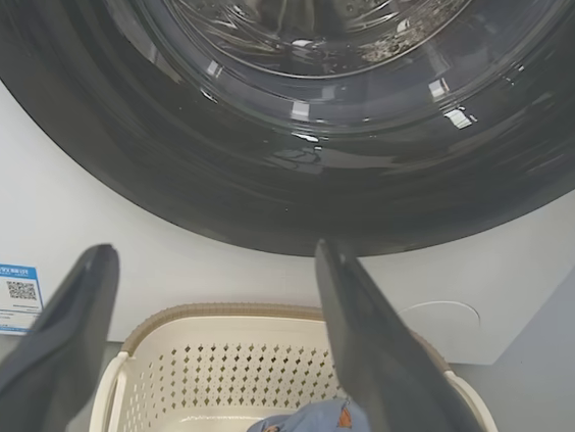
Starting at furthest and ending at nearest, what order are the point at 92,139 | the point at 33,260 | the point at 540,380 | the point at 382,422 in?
1. the point at 540,380
2. the point at 33,260
3. the point at 92,139
4. the point at 382,422

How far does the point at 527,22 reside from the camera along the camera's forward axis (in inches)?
13.50

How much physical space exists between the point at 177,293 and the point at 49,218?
140mm

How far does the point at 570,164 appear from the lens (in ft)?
1.194

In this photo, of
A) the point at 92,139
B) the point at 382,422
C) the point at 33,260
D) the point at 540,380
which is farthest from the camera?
the point at 540,380

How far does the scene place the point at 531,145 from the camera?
360 mm

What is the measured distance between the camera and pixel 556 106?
1.137 ft

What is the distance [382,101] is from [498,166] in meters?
0.092

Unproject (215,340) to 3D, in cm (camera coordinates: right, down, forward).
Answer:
(-6.7, 11.5, 47.8)

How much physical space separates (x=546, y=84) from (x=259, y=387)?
0.369 meters

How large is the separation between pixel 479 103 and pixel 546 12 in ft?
0.228

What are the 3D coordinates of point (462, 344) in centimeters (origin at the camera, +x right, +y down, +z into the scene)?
(18.4, 13.6, 57.9)

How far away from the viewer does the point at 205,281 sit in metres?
0.473

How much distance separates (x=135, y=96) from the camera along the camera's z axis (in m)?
0.319

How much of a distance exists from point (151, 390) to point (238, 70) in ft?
0.974

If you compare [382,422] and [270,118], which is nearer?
[382,422]

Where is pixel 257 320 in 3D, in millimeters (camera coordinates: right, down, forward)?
(-29, 95, 476)

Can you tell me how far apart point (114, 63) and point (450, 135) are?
0.236 meters

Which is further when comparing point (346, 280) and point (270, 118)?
point (270, 118)

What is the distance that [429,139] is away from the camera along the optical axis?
1.220ft

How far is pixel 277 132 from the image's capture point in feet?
1.195

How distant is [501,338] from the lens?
57.6 centimetres

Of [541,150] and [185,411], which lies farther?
[185,411]
